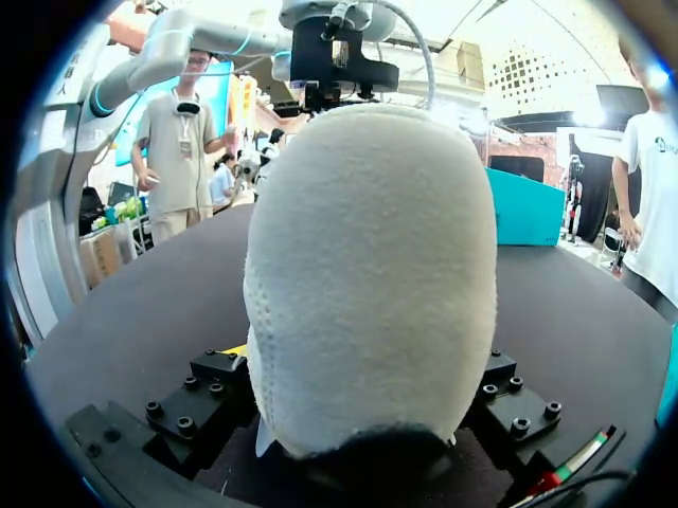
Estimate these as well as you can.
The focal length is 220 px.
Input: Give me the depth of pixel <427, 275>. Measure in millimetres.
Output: 46 millimetres
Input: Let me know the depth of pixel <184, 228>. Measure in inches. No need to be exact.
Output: 32 inches
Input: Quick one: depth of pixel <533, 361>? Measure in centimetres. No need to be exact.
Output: 11 centimetres
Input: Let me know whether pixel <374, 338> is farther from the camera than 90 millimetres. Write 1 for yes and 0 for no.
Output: 0
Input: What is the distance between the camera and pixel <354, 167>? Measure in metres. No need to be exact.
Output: 0.05 metres
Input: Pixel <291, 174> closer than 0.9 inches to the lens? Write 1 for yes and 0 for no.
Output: 0
